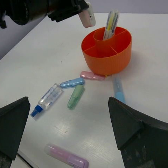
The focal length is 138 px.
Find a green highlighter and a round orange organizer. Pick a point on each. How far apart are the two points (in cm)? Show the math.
Green highlighter: pixel (75, 96), depth ≈ 42.3 cm
Round orange organizer: pixel (107, 57), depth ≈ 36.4 cm
Offset in the image plane ≈ 13.7 cm
Depth offset = 42.3 - 36.4 = 5.9 cm
Total distance = √(offset in the image plane² + depth offset²) = √(13.7² + 5.9²) = 14.9 cm
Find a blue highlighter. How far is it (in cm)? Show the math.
Pixel: (71, 82)
Opposite edges: (60, 86), (84, 80)
Span in the image = √((84 - 60)² + (86 - 80)²) = 25 px
True span ≈ 8.5 cm
Depth = focal length · true span / span in the image = 138 · 8.5 / 25 = 46.9 cm
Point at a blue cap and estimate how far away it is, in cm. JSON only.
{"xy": [38, 108], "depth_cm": 42.6}
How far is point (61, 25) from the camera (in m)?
0.746
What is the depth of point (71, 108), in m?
0.412
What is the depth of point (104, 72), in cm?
41.6
